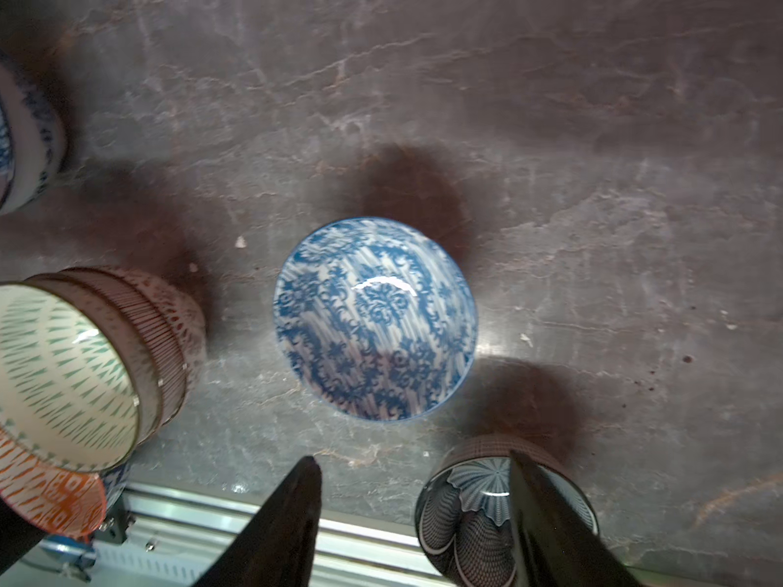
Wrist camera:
Measured at the fingertips, my distance to the blue-white scroll-patterned bowl at (374, 302) is 5.8in.
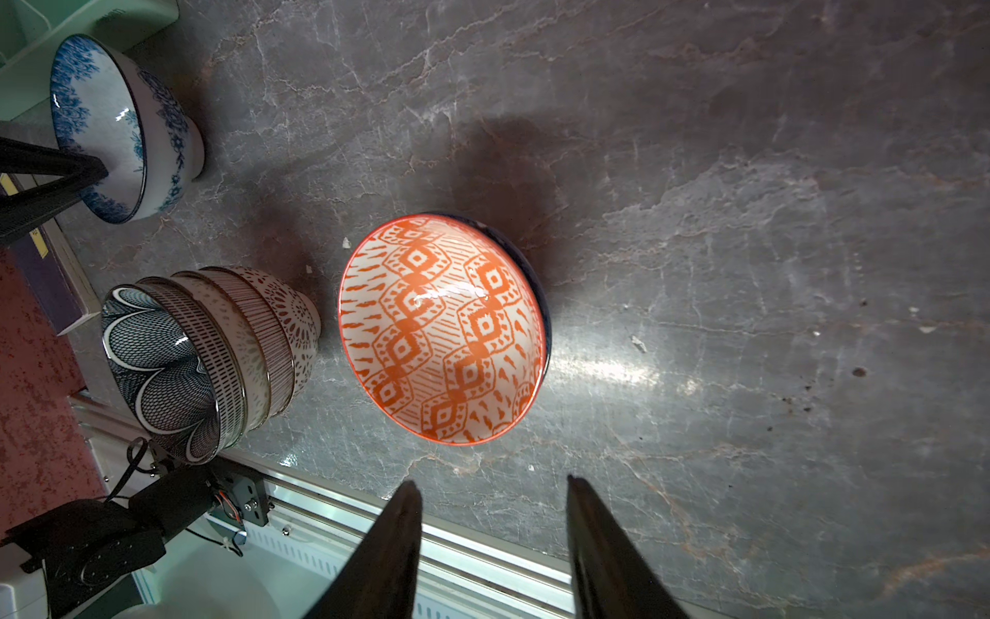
Measured at the fingertips, my distance to the orange-rimmed bowl at (441, 319) is 5.7in.
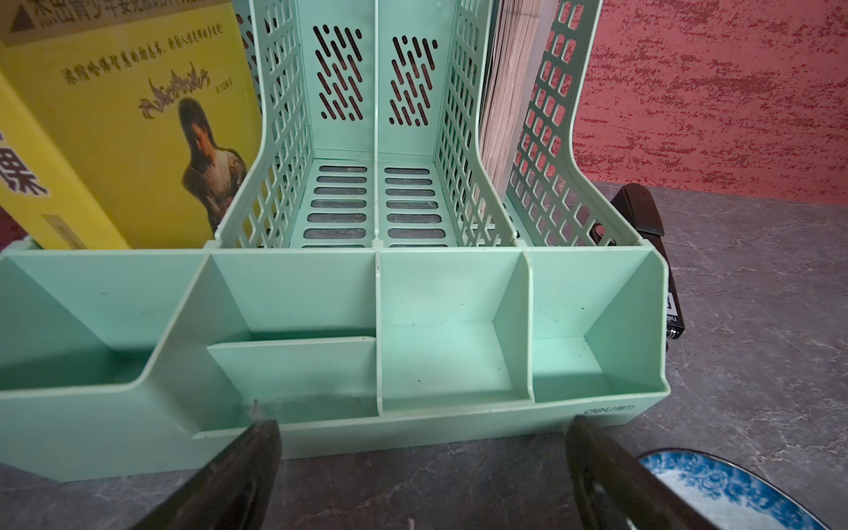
Measured at the fingertips, my distance to the blue-white floral bowl at (740, 503) is 5.9in.
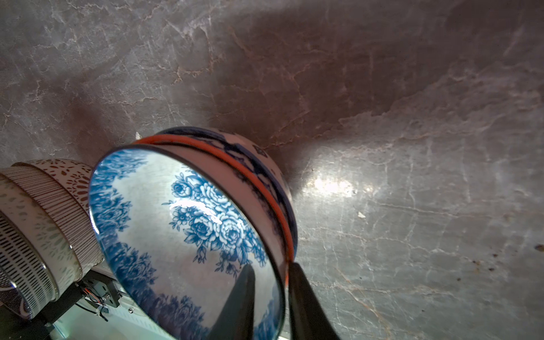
Measured at the fingertips, my distance to the flowered bowl at (240, 152) is 2.3in.
